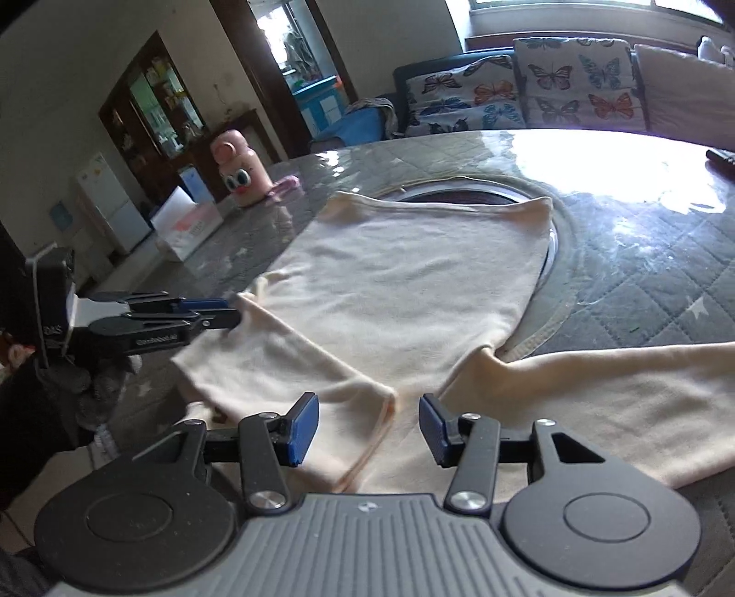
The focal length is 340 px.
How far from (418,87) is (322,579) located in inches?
79.18

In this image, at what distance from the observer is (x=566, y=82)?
3.651 feet

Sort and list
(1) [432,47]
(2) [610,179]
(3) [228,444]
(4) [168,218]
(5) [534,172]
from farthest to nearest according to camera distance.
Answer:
(1) [432,47], (4) [168,218], (5) [534,172], (2) [610,179], (3) [228,444]

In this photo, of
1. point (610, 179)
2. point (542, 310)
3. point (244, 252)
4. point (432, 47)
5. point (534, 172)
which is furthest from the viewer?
point (432, 47)

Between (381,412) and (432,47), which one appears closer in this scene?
(381,412)

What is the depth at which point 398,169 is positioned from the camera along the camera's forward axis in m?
0.498

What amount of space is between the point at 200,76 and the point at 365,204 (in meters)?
3.186

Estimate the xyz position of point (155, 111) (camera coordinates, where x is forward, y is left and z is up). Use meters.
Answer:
(3.286, 2.849, 2.778)

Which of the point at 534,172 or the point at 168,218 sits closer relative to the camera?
the point at 534,172

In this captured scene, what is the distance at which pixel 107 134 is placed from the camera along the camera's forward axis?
331.4 centimetres

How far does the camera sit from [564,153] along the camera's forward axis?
381mm

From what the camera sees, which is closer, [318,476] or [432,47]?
[318,476]

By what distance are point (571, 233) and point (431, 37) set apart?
6.415 ft

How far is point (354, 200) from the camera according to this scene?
16.80 inches

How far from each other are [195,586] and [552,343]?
23.1cm

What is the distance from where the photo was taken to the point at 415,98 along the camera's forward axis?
1.580 meters

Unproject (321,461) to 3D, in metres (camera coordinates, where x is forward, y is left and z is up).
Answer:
(0.184, 0.027, -0.082)

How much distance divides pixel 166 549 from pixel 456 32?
2194 mm

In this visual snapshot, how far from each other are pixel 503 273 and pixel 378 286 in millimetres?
113

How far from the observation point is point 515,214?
0.313m

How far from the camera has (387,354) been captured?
0.250 meters

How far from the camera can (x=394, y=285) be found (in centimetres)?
30.5

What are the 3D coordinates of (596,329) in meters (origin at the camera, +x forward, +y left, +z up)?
(0.199, -0.160, -0.007)
